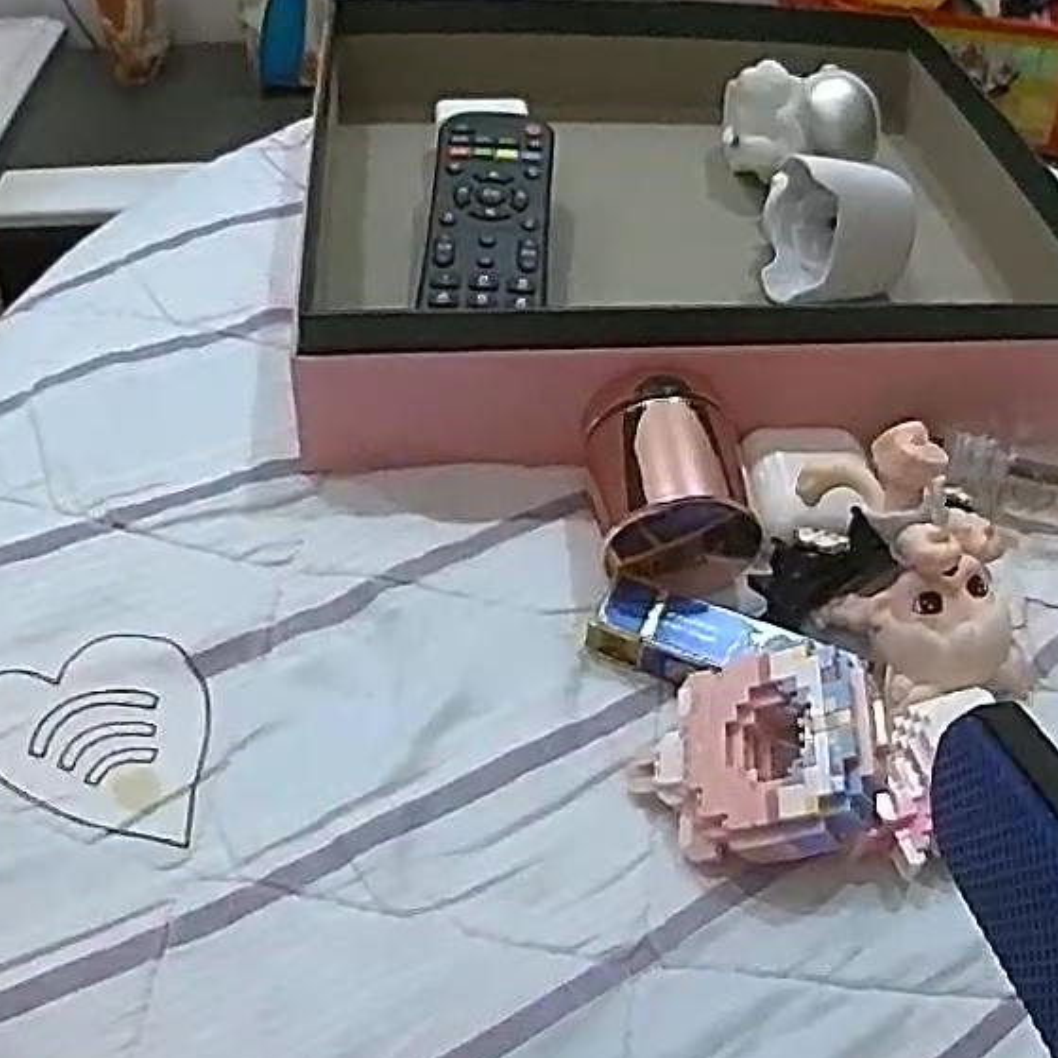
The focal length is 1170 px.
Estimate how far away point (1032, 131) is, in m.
1.141
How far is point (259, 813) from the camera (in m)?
0.266
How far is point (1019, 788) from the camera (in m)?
0.089
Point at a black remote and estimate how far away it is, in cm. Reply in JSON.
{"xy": [484, 255], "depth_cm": 39.6}
